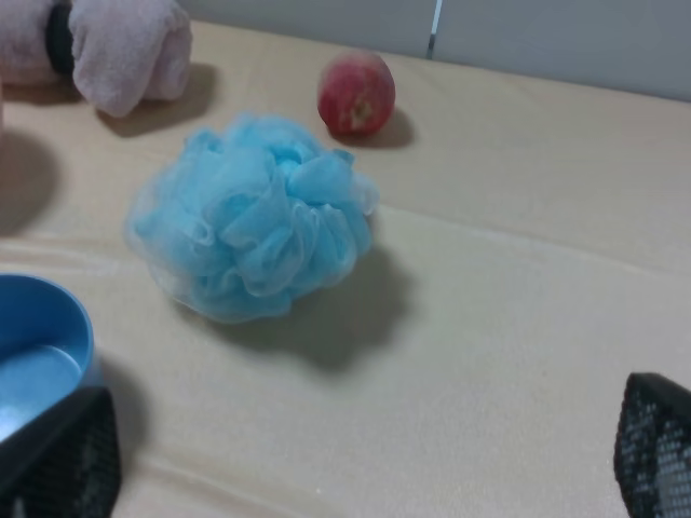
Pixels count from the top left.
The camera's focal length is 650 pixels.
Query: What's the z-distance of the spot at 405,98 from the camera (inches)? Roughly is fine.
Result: Approximately 24 in
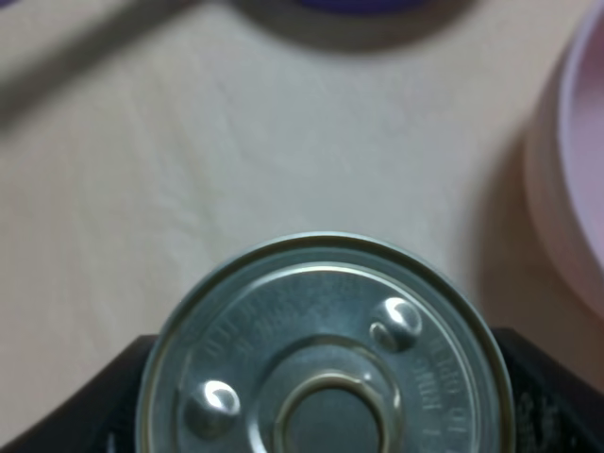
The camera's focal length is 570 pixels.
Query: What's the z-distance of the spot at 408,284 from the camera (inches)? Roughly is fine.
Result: Approximately 4 in
